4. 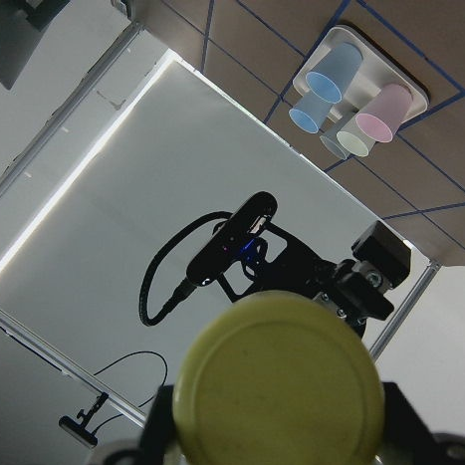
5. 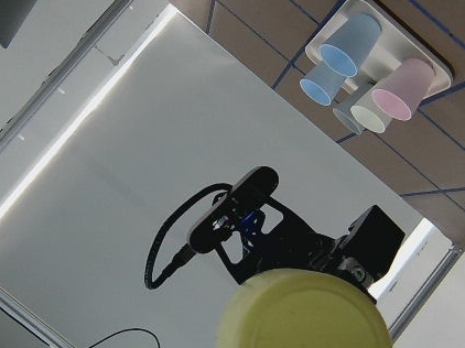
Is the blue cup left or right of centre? Right
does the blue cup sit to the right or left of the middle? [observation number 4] Right
